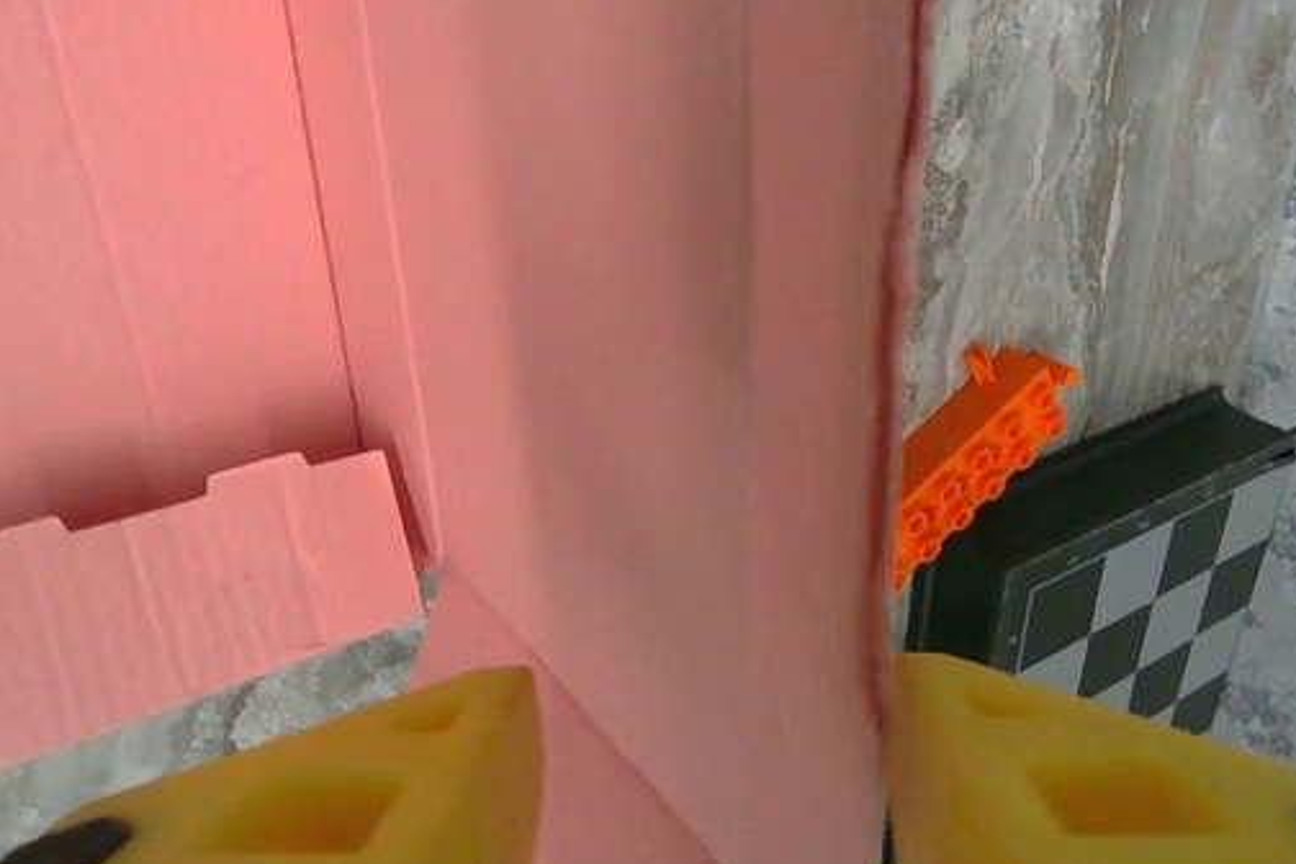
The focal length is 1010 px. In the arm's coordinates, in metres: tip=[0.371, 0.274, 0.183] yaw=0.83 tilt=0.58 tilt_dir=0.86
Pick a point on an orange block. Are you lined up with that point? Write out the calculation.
Orange block: at (981, 459)
Spot straight below the gripper: (303, 247)
Error right in the picture ≈ 0.203 m
Error up in the picture ≈ -0.115 m
Picture right, in the arm's axes = (cos(yaw), sin(yaw)) = (cos(0.83), sin(0.83)) = (0.675, 0.738)
Picture up, in the arm's axes = (-sin(yaw), cos(yaw)) = (-0.738, 0.675)
Move = error right · picture right + error up · picture up = 0.203 · (0.675, 0.738) + (-0.115) · (-0.738, 0.675) = (0.222, 0.072) m
Goal = tip + move = (0.371, 0.274) + (0.222, 0.072) = (0.593, 0.346) m
Distance to move = √(0.222² + 0.072²) = 0.233 m
Lined up (within 0.02 m)? 0.233 ≥ 0.02, so no
